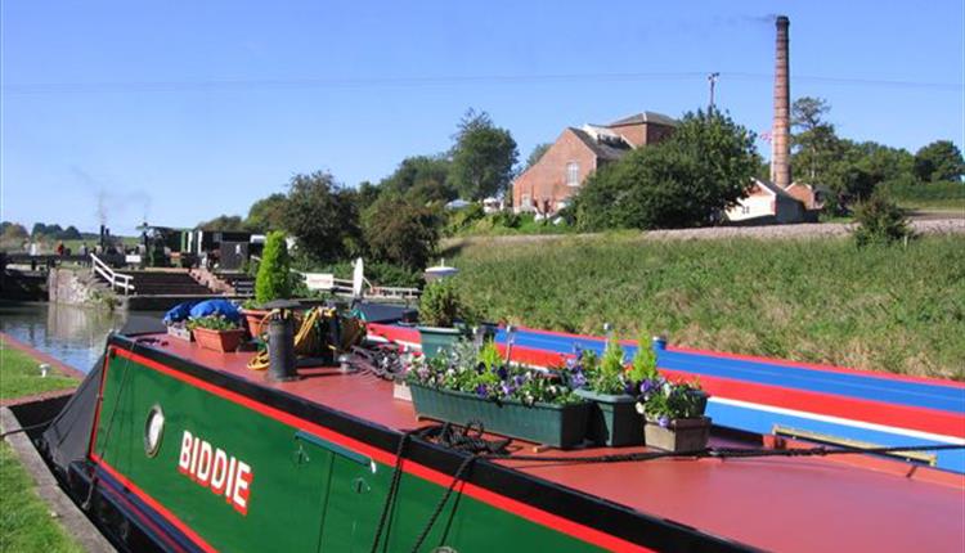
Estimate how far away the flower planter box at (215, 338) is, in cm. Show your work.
Edge pixels: (193, 339), (243, 340)
True size ~ 35.5 cm
Apparent size = sqrt((243 - 193)**2 + (340 - 339)**2) = 50 px
Focal length ~ 850 px
Distance from the camera = focal length * true size / apparent size = 850 * 35.5 / 50 = 603.5 cm
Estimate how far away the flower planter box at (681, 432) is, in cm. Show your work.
Edge pixels: (644, 438), (709, 433)
True size ~ 25.3 cm
Apparent size = sqrt((709 - 644)**2 + (438 - 433)**2) = 65 px
Distance from the camera = focal length * true size / apparent size = 850 * 25.3 / 65 = 330.8 cm
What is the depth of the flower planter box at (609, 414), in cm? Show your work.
Edge pixels: (576, 390), (642, 444)
True size ~ 33.4 cm
Apparent size = sqrt((642 - 576)**2 + (444 - 390)**2) = 85 px
Distance from the camera = focal length * true size / apparent size = 850 * 33.4 / 85 = 334.0 cm
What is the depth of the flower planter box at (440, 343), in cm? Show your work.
Edge pixels: (419, 338), (462, 338)
True size ~ 27.5 cm
Apparent size = 462 - 419 = 43 px
Distance from the camera = focal length * true size / apparent size = 850 * 27.5 / 43 = 543.6 cm
